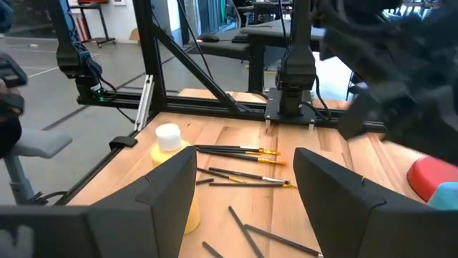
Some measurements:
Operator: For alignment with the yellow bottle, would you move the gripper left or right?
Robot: Left
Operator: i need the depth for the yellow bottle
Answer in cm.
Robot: Approx. 26.4 cm
